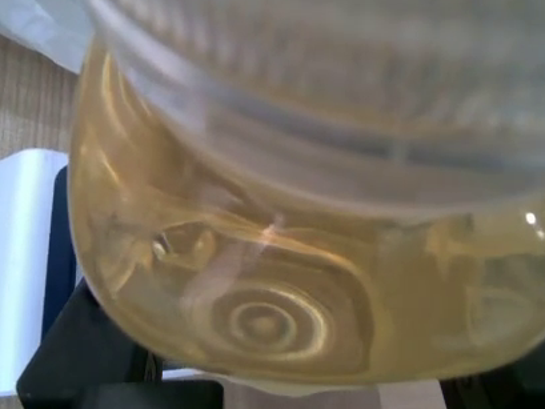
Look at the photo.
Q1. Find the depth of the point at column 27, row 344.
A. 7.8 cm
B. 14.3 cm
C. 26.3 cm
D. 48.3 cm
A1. B

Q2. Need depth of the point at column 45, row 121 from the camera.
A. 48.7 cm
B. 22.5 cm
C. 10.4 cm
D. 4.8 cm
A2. B

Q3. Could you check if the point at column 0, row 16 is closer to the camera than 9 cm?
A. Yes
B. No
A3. B

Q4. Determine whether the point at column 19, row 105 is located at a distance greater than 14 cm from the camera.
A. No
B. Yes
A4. B

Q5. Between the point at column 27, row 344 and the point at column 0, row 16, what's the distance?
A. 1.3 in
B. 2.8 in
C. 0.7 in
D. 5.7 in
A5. D

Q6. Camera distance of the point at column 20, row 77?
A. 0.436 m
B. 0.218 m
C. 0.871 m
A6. B

